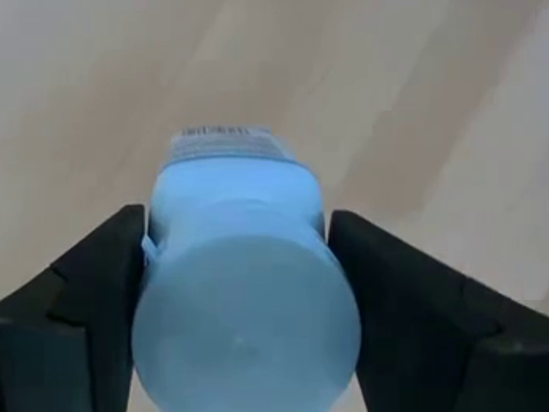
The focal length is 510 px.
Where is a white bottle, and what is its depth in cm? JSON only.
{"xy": [246, 324], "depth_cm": 8.0}
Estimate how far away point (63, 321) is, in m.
0.061
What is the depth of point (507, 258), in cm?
27.2
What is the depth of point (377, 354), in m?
0.080
